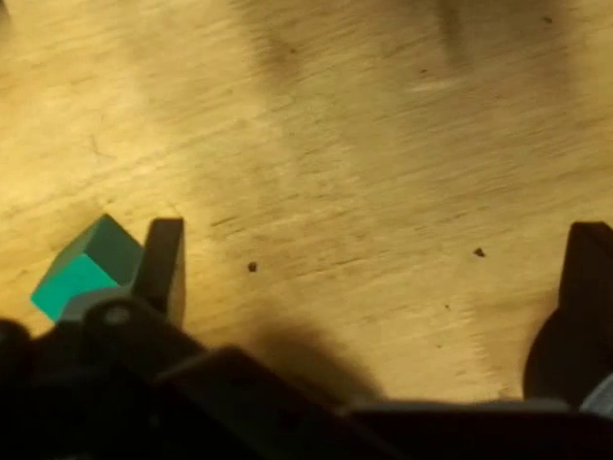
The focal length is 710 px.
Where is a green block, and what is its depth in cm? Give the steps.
Pixel: (97, 262)
Endpoints: (47, 316), (128, 235)
Apparent size = sqrt((128 - 47)**2 + (316 - 235)**2) = 115 px
Real size ~ 4.5 cm
Distance = focal length * real size / apparent size = 710 * 4.5 / 115 = 27.8 cm
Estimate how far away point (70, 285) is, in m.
0.271
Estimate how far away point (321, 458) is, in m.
0.076
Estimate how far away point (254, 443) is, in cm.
8.1
